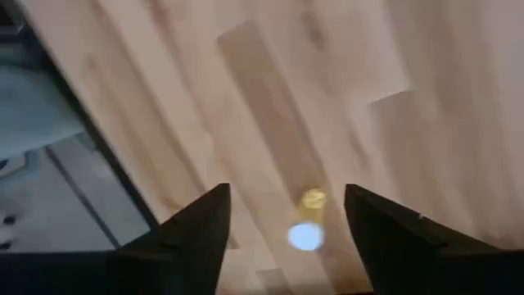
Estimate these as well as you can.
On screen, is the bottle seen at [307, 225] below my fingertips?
Yes.

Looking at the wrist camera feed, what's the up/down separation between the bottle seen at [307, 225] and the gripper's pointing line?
8.8cm down.

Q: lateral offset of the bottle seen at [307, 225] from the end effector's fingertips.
2.5cm to the right.

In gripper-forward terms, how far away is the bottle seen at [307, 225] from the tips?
9.6cm.

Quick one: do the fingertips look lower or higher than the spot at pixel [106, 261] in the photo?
Higher.

